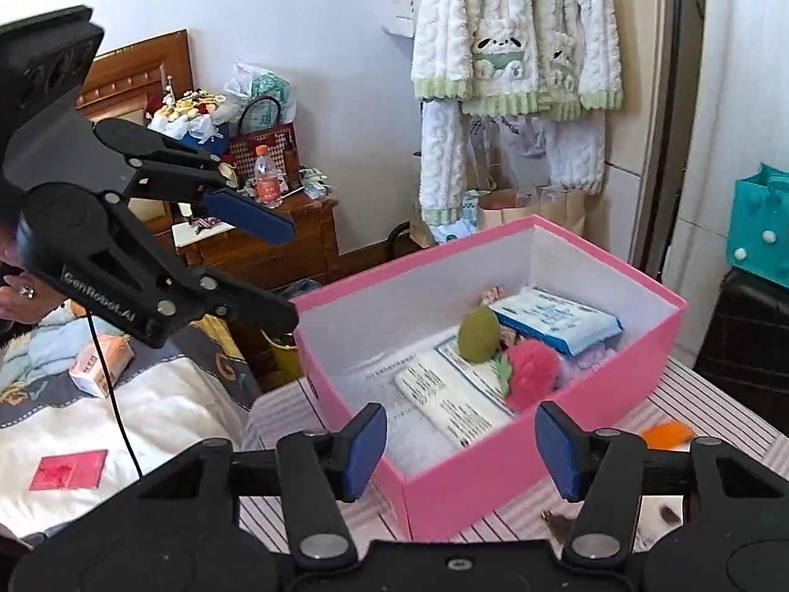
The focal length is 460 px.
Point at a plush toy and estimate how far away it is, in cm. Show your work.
Pixel: (528, 368)
Edges: (501, 387), (559, 358)
Size in the image = sqrt((559 - 501)^2 + (387 - 358)^2) = 65 px
Actual size ≈ 5.4 cm
Distance = focal length * actual size / size in the image = 460 * 5.4 / 65 = 38.2 cm
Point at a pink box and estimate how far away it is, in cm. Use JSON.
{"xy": [371, 315], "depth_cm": 43.2}
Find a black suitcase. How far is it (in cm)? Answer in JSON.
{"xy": [781, 351], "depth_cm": 79.6}
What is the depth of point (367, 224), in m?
1.75
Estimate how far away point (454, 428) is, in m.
0.38
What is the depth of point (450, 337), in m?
0.50
